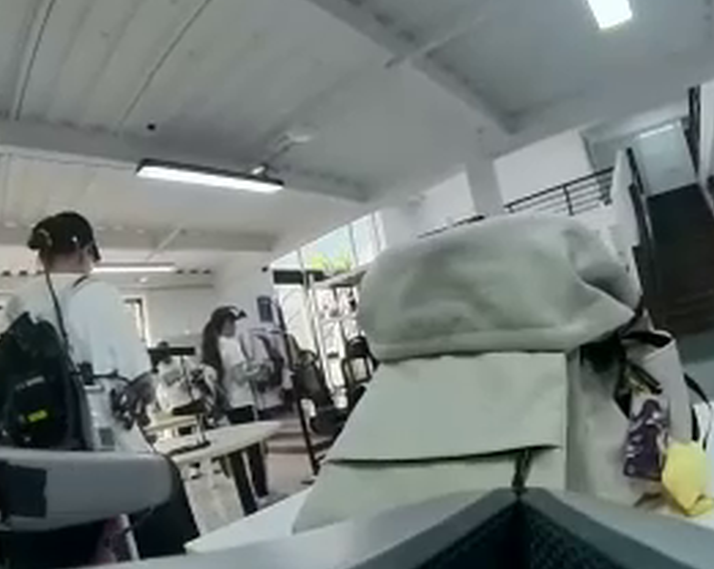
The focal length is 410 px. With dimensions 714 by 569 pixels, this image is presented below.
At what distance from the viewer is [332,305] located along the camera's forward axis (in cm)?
425.1

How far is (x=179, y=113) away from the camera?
9.633 ft

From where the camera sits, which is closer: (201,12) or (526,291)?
(526,291)

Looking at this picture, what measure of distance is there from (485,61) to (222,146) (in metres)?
2.180

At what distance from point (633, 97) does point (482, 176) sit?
1.551 metres

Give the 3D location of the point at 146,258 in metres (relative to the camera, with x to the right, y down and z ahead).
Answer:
(-2.430, -0.288, 4.892)

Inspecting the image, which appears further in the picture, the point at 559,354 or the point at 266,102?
the point at 266,102

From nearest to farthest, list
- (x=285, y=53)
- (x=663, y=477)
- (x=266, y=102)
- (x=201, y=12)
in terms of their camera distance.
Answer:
(x=663, y=477) < (x=201, y=12) < (x=285, y=53) < (x=266, y=102)

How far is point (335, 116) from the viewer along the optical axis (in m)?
3.241

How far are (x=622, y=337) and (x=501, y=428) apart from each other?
189 mm

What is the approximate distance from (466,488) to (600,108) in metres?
3.607

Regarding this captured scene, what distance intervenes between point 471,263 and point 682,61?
3575 mm

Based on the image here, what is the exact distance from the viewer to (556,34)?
7.679ft

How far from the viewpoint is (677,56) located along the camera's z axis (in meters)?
2.355

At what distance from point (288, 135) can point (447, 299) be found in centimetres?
322.3

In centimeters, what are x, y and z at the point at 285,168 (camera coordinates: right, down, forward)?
(-68.9, -106.6, 396.0)

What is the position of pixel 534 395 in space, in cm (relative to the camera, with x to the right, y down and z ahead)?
(13.9, 9.3, 30.5)

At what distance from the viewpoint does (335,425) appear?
3.594 metres

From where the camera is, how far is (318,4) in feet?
6.320

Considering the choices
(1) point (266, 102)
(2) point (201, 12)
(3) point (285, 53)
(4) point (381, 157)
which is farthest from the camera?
(4) point (381, 157)

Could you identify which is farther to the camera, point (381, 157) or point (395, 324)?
point (381, 157)

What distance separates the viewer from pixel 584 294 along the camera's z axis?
1.029 ft

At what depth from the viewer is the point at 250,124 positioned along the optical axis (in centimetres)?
320.7
